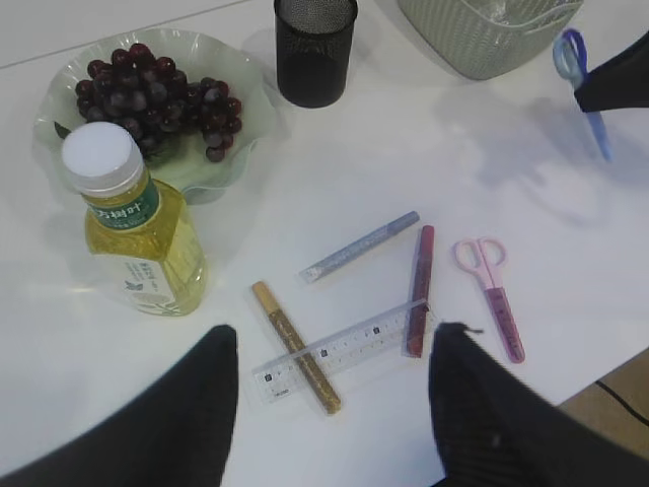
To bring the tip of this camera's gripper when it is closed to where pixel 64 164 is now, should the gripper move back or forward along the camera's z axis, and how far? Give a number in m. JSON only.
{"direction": "forward", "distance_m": 0.154}

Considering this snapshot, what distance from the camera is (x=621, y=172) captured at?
1.786 ft

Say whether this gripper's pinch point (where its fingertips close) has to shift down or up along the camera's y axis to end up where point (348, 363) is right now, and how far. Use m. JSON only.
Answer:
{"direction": "down", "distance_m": 0.087}

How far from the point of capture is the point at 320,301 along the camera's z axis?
1.496 ft

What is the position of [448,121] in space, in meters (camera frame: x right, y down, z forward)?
(0.140, -0.118, 0.566)

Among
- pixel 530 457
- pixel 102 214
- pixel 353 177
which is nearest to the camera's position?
pixel 530 457

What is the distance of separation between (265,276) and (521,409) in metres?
0.393

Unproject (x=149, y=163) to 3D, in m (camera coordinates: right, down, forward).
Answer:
(-0.174, -0.062, 0.497)

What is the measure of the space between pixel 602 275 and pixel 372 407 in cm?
26.0

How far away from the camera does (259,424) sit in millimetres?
404

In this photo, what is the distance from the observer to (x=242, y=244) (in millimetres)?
479

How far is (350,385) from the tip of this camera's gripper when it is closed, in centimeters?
32.0

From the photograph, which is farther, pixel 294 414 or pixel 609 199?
pixel 609 199

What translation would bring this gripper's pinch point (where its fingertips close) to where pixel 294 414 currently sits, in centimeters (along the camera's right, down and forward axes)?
(-2.7, 12.2, 28.9)

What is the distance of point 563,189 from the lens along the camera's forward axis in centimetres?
53.0

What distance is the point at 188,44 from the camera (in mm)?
530

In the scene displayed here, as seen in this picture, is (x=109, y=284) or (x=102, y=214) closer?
(x=102, y=214)

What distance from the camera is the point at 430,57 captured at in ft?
2.007

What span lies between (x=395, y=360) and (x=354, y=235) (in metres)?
0.125

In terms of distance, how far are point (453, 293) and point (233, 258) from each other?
0.209 m

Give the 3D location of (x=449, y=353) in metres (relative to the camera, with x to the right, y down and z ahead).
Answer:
(0.025, 0.026, 0.102)

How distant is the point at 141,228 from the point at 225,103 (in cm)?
21.5

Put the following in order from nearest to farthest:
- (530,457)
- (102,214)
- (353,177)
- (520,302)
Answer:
(530,457) < (102,214) < (520,302) < (353,177)

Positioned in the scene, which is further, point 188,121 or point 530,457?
point 188,121

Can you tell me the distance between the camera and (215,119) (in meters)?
0.492

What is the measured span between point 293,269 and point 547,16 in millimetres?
384

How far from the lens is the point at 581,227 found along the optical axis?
20.06 inches
